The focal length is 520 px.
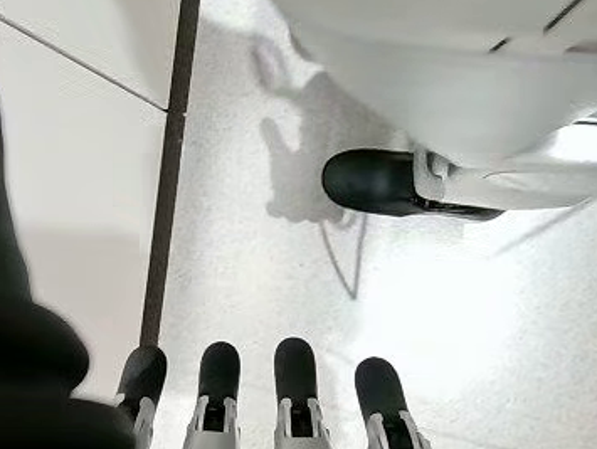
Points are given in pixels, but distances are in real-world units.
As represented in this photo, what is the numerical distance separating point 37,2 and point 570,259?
0.537m

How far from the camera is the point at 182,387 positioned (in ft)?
2.054

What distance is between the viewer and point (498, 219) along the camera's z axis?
59.2cm

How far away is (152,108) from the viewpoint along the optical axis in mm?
518

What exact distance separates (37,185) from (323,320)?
0.352 m

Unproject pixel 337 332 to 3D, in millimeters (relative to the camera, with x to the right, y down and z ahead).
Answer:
(43, 124, 604)

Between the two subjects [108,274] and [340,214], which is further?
[340,214]

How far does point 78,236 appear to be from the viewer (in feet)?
1.383

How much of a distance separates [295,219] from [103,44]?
0.281 meters

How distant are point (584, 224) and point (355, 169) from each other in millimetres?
233

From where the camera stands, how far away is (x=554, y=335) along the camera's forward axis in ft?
1.903

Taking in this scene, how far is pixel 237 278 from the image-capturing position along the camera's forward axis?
621 millimetres

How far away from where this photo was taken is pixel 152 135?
0.526m

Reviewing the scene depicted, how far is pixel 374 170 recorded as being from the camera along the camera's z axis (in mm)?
574

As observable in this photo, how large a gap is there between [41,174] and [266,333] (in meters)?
0.332

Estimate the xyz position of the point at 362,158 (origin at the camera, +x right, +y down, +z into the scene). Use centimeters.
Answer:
(6.7, -6.9, 58.5)

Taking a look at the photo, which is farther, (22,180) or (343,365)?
(343,365)

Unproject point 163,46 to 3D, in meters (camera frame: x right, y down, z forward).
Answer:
(-0.135, -0.176, 0.527)

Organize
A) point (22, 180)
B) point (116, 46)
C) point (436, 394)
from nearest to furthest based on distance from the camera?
point (22, 180)
point (116, 46)
point (436, 394)

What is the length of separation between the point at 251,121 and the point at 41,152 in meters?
0.298

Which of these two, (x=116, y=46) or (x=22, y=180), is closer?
(x=22, y=180)

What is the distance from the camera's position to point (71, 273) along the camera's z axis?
0.419m

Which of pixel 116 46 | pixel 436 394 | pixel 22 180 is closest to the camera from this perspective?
pixel 22 180
